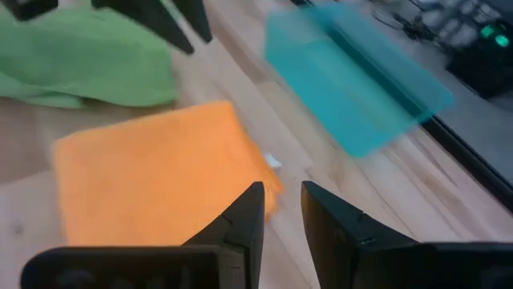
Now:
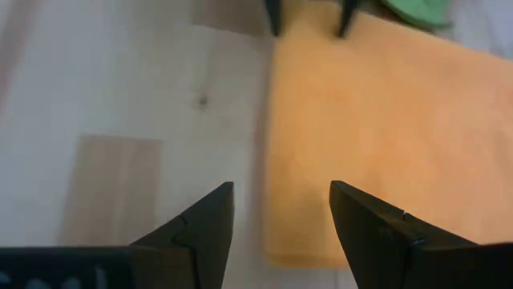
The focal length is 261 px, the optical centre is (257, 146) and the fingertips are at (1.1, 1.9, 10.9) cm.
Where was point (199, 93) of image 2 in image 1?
[16, 226]
